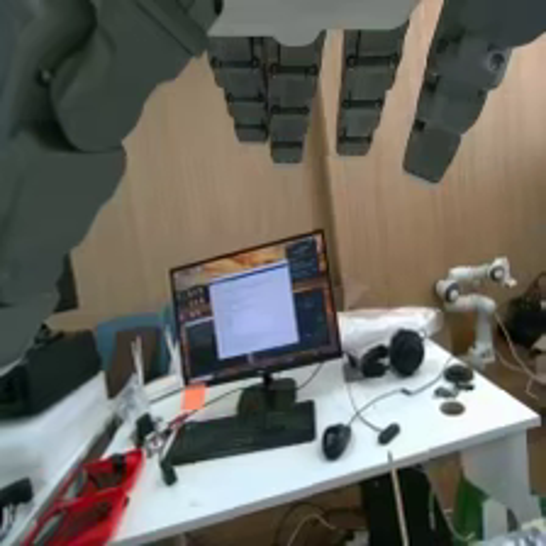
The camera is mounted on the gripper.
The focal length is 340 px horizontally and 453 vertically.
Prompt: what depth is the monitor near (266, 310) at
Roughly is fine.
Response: 110 centimeters

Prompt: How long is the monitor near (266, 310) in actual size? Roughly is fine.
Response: 53 centimeters

